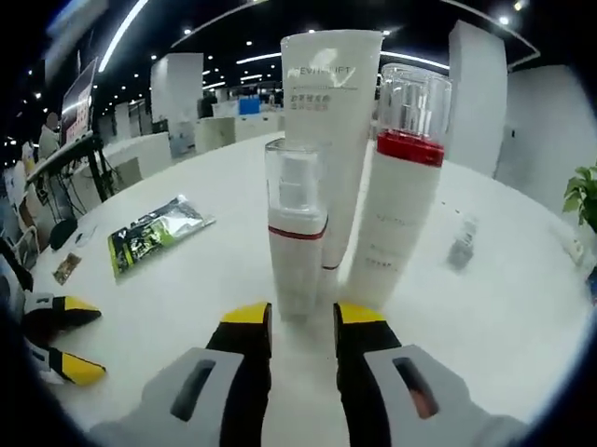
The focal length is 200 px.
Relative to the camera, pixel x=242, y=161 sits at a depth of 50.0 centimetres.
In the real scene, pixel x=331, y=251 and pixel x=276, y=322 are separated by 7.4 centimetres, point to point.
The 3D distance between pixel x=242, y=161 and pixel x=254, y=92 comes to 567.6 centimetres.
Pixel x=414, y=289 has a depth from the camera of 17.0 centimetres.
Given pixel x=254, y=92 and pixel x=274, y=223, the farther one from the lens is pixel x=254, y=92.
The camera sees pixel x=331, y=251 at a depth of 13.7 centimetres.
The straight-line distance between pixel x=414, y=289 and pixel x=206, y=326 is 19.9 centimetres.
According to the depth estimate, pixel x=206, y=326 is 13.4 centimetres from the camera.
